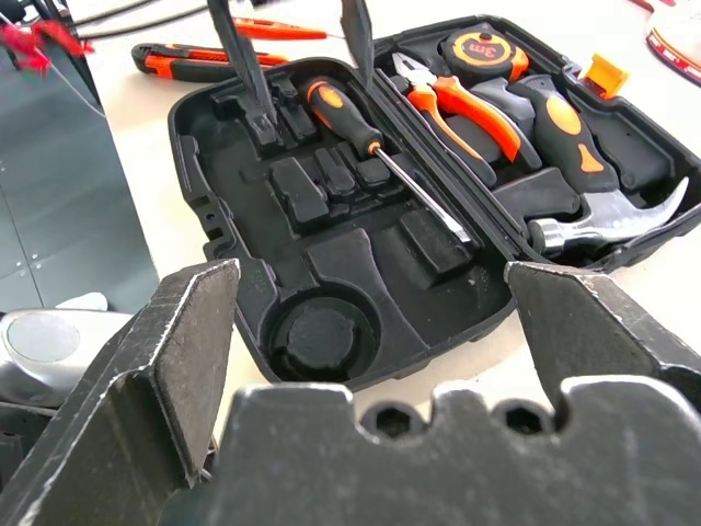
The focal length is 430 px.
the tape measure seen at [480, 49] vs the spot at pixel [457, 136] farther: The tape measure seen at [480, 49]
the spot at pixel [467, 266] distance to camera: 24.3 cm
the spot at pixel [273, 462] distance from viewpoint: 4.3 cm
which nearer the spot at pixel [572, 353] vs the spot at pixel [598, 75]: The spot at pixel [572, 353]
camera-to-spot at pixel [596, 117] distance: 29.3 cm
the spot at pixel [587, 46] range from camera: 38.5 cm
